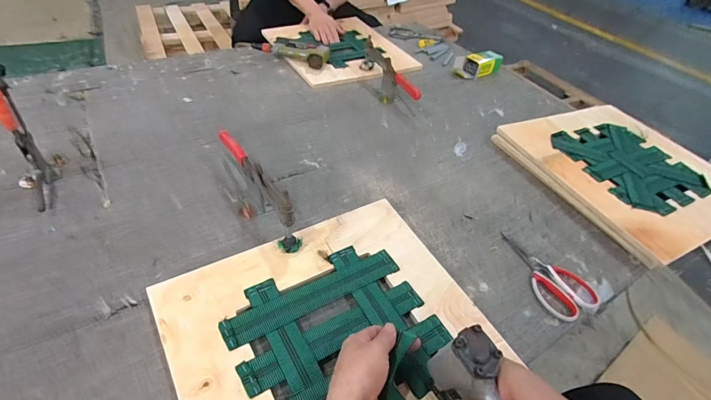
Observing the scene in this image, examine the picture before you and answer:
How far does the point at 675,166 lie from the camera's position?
0.84 metres

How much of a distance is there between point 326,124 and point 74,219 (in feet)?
1.81

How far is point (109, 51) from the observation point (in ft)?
6.98

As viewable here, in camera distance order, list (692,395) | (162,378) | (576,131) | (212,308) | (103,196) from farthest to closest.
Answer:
(692,395) → (576,131) → (103,196) → (212,308) → (162,378)

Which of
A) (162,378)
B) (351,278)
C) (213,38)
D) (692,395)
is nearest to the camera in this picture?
(162,378)

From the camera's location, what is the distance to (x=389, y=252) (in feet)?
2.09

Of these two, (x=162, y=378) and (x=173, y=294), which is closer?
(x=162, y=378)

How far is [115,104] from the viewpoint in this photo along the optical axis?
902 millimetres

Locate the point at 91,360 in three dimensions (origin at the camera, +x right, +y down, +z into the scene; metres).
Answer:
(-0.351, 0.213, 0.483)

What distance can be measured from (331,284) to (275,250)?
11.2 cm

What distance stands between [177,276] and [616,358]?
4.103 feet

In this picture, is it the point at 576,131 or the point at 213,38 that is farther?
the point at 213,38

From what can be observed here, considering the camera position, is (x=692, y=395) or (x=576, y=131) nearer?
(x=576, y=131)

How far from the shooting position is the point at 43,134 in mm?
791

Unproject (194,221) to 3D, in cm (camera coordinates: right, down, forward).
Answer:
(-29.3, 3.9, 66.4)

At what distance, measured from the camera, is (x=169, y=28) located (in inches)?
93.31

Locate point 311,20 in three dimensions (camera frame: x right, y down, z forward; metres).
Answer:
(-0.160, -0.648, 1.312)

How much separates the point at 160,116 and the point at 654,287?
5.460 ft

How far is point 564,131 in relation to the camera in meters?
0.90

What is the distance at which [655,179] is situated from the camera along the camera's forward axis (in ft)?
2.64

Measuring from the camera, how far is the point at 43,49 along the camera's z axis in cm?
208.6

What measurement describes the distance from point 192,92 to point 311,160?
426 mm

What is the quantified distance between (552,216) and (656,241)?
172 mm
